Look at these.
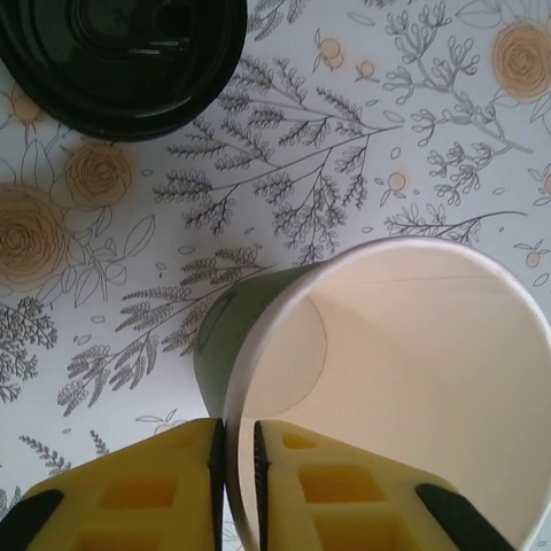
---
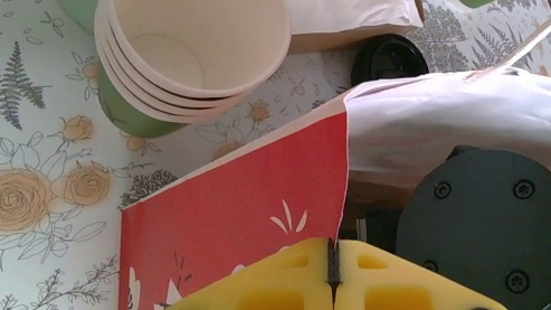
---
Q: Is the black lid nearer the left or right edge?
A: Right
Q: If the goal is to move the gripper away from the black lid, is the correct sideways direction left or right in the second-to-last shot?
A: Right
